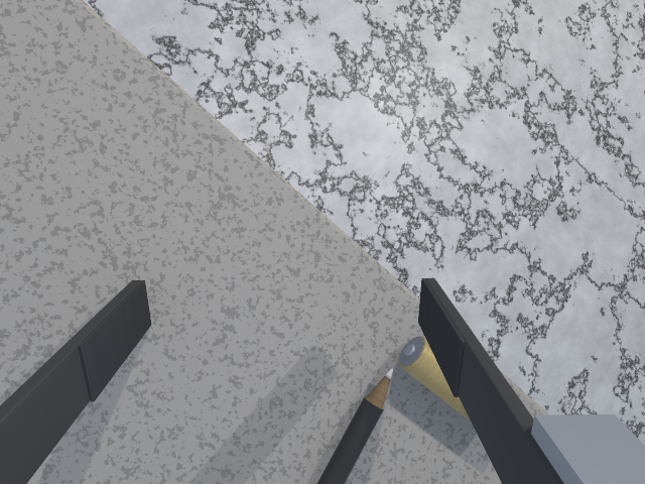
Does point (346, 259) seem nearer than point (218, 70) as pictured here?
Yes

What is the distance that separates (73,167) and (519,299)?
0.936 m

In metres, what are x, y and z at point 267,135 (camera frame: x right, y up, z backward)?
(-0.103, 0.199, -0.763)

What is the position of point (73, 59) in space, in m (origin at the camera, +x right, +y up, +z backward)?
(-0.082, 0.060, -0.135)

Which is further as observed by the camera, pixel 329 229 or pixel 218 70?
pixel 218 70

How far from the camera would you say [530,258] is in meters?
0.912

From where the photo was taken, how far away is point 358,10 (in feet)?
2.705

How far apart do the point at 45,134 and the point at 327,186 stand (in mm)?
670

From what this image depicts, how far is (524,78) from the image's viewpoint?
3.047 ft

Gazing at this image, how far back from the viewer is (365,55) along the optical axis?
824 millimetres

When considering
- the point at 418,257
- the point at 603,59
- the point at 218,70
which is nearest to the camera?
the point at 218,70

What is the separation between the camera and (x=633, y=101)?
3.332 ft

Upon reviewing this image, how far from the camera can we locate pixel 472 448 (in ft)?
0.553

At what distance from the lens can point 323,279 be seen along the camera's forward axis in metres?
0.154

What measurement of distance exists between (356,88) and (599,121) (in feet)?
2.040

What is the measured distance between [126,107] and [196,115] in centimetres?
2.3

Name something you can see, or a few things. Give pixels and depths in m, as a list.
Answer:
- pen [356, 435]: 0.147 m

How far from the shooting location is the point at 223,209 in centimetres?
14.6
